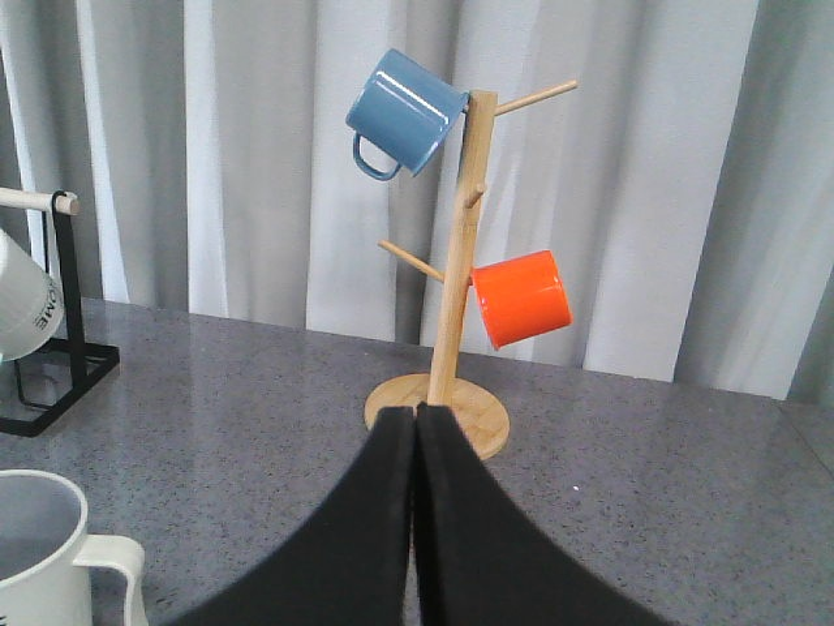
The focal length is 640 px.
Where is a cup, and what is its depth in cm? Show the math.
Location: (407, 110)
Endpoints: (358, 97), (437, 146)
Size in pixels = sqrt((437 - 358)**2 + (146 - 97)**2) = 93 px
Actual size ~ 6.7 cm
Distance = focal length * actual size / size in pixels = 640 * 6.7 / 93 = 46.1 cm
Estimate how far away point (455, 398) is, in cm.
59.9
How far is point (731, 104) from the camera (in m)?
0.574
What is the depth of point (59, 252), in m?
0.514
